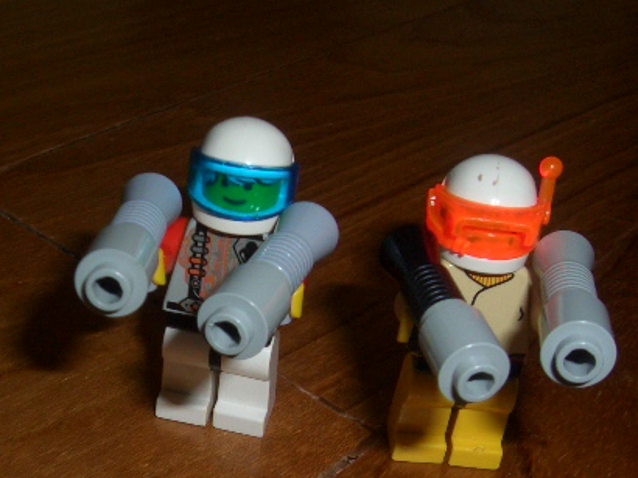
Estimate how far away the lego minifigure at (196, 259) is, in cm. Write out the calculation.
Edges: (271, 123), (159, 418)
Physical size ≈ 4.0 cm
Apparent size = √((271 - 159)² + (418 - 123)²) = 316 px
Focal length ≈ 1030 px
Depth = focal length × physical size / apparent size = 1030 × 4.0 / 316 = 13.0 cm
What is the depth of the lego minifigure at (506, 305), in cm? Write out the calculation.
Edges: (496, 155), (496, 469)
Physical size ≈ 3.9 cm
Apparent size = 469 - 155 = 314 px
Depth = focal length × physical size / apparent size = 1030 × 3.9 / 314 = 12.8 cm
